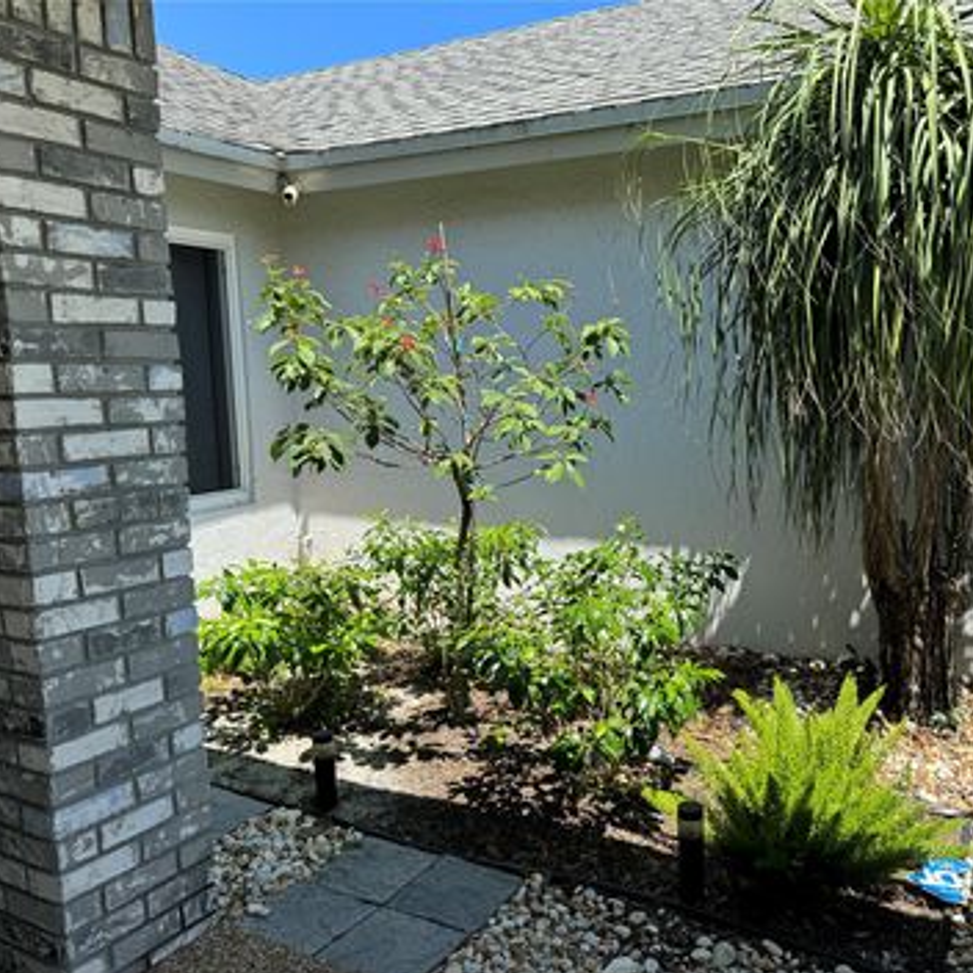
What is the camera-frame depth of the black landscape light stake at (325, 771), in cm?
332.4
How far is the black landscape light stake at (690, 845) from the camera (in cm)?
266.6
